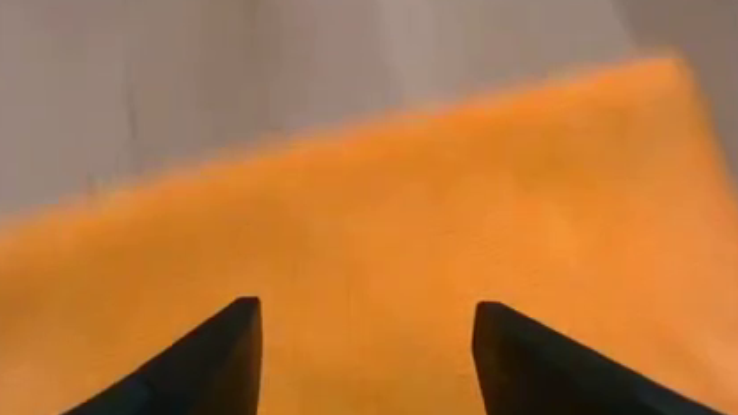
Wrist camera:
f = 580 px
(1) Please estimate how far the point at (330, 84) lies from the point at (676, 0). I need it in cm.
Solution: About 15.9 cm, straight-line.
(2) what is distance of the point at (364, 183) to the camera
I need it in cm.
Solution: 20.0 cm or so.
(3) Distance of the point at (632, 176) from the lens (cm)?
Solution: It's about 21.9 cm away.
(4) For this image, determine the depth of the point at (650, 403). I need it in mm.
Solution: I'd say 72 mm.
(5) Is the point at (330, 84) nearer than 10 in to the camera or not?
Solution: Yes
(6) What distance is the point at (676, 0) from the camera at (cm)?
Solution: Its depth is about 26.4 cm.
